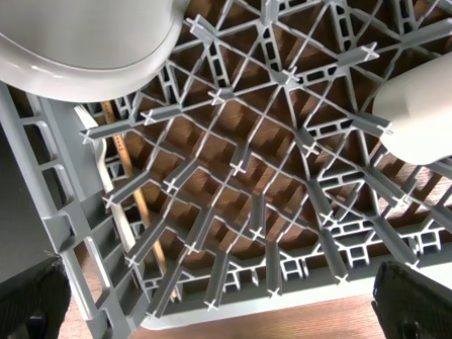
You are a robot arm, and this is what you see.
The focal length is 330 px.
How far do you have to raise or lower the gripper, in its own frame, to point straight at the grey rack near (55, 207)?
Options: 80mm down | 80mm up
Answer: 80mm down
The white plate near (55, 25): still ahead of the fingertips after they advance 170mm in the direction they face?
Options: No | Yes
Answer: No
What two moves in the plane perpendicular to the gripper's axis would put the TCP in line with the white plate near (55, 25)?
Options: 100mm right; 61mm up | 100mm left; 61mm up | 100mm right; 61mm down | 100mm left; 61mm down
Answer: 100mm left; 61mm up
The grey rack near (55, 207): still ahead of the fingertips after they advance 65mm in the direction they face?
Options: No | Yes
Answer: Yes
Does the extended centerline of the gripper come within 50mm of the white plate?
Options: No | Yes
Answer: No
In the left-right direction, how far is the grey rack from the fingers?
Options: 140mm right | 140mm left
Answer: 140mm left
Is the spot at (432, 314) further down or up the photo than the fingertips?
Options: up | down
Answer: down
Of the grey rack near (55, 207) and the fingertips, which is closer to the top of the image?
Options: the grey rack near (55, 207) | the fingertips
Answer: the grey rack near (55, 207)
